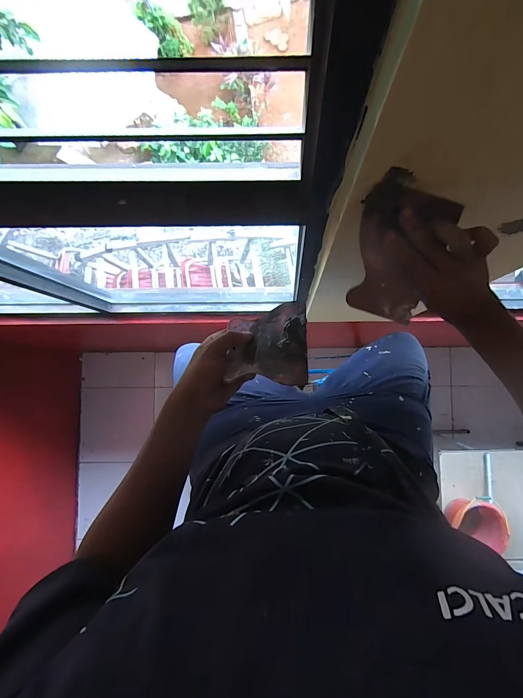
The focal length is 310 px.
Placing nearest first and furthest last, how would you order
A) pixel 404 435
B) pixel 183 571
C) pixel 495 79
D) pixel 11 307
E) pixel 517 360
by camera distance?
pixel 183 571
pixel 517 360
pixel 404 435
pixel 495 79
pixel 11 307

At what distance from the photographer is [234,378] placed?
0.377m

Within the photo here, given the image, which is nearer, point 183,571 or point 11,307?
point 183,571

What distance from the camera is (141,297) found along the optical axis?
1183 mm

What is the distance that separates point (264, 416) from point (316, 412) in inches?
3.52

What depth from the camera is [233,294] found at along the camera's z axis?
1.173m

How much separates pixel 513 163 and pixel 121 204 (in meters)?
0.682

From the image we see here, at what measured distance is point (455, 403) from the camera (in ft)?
7.671

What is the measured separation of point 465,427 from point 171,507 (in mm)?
2586

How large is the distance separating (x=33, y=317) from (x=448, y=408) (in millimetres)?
2689

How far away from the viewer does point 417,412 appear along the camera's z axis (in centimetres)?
52.3

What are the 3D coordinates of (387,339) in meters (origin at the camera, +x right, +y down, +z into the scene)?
(0.289, -0.018, 0.693)

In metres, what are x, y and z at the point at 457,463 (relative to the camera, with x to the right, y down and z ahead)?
(1.116, 0.657, 1.688)

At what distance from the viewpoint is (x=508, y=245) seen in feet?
1.873

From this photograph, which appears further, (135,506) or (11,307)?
(11,307)

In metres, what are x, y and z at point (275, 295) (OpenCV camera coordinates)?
(0.055, -0.193, 1.157)

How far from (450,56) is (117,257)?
2487mm

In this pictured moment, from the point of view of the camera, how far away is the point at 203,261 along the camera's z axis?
7.173 ft

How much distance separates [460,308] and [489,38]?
52.9 centimetres

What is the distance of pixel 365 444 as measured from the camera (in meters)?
0.342

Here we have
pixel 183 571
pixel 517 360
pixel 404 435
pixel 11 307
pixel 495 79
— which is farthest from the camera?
pixel 11 307

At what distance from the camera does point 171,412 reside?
0.378 metres
